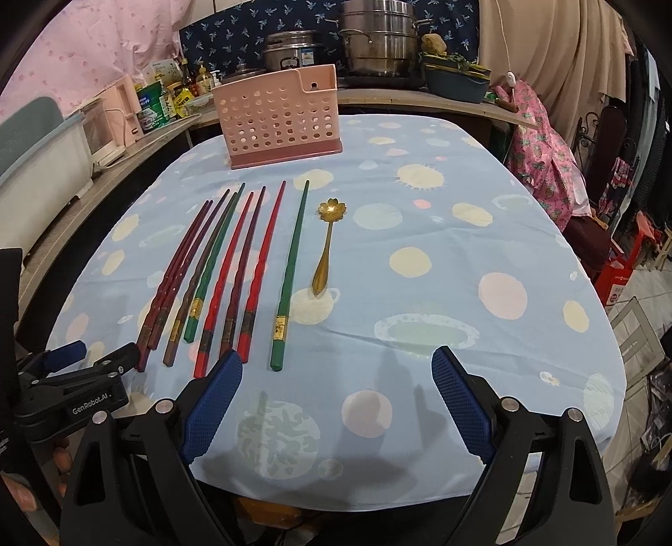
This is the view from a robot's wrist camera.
The lone green chopstick at (290, 276) has a depth from the camera of 0.21 m.
The red chopsticks at (222, 276) lie at roughly 0.22 m from the camera.
The depth at the gold spoon at (325, 248) is 0.24 m.
